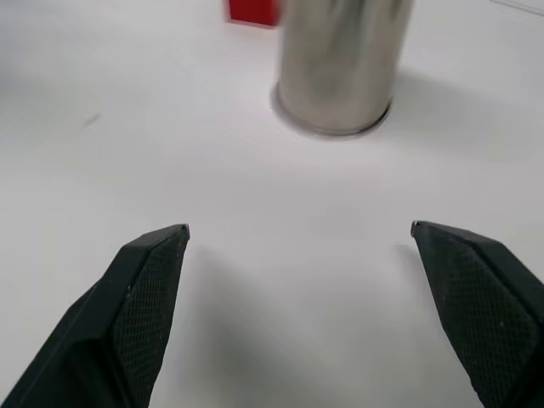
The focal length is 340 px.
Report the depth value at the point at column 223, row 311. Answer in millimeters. 113 mm.
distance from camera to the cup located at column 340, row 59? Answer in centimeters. 13.7 cm.
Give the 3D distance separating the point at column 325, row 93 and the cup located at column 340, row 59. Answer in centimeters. 1.9 cm.
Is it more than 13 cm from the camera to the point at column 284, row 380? No.
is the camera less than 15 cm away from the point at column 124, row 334 Yes.
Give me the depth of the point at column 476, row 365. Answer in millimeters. 70 mm.
